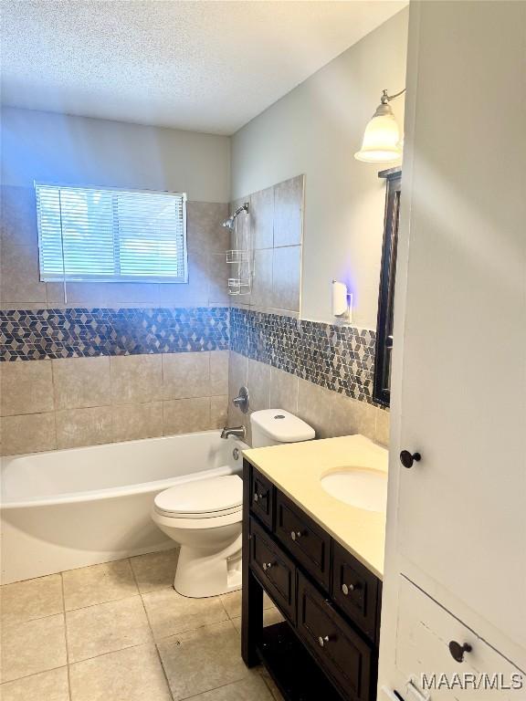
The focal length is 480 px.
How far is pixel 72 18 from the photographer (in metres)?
1.81

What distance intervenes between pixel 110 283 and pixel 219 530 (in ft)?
5.67

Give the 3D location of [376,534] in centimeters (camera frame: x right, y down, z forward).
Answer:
(30, 48, 125)

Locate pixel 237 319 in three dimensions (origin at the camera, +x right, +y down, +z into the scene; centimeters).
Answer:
(-18, -22, 332)

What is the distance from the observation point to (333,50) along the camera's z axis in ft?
6.63

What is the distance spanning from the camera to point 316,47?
2004mm

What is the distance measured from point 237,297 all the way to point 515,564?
8.85 ft

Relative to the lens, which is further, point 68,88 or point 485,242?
point 68,88

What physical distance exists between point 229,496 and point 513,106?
2099 mm

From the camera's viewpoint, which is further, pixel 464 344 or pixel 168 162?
pixel 168 162

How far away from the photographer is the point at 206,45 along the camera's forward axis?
200 centimetres

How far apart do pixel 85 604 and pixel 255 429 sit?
1190 millimetres

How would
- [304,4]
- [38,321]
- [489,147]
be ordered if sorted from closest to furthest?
[489,147] → [304,4] → [38,321]

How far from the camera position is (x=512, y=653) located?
757 millimetres

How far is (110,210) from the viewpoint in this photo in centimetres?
311

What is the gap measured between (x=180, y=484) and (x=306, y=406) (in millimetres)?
831

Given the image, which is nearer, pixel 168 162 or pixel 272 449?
pixel 272 449

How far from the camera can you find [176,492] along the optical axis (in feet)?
8.05

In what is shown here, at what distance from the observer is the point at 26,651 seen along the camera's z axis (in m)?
2.04

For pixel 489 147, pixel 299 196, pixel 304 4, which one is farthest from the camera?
pixel 299 196

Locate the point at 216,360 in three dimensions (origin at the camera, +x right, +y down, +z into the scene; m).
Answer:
(-0.34, 0.07, 3.47)

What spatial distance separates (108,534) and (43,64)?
2.41m

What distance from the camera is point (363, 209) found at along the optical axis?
1.96 meters
